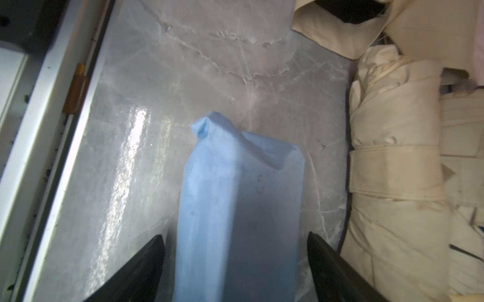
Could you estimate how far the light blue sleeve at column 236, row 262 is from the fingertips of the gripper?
19 millimeters
